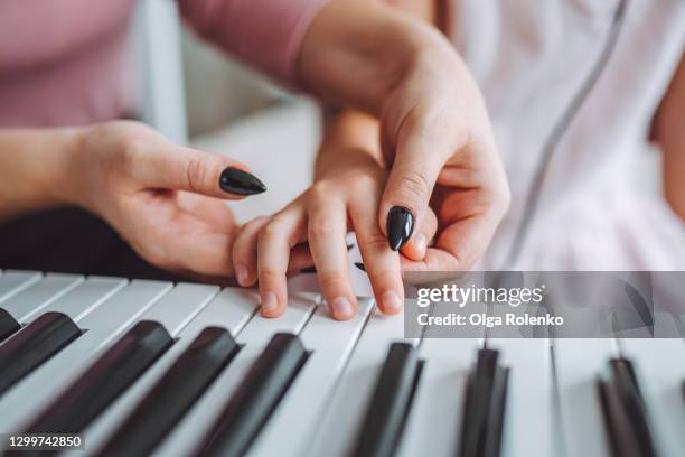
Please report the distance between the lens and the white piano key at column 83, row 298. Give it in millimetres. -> about 422 millimetres
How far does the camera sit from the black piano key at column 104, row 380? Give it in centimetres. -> about 36.1 centimetres
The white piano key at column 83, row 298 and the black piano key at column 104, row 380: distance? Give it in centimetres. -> about 6.9 centimetres
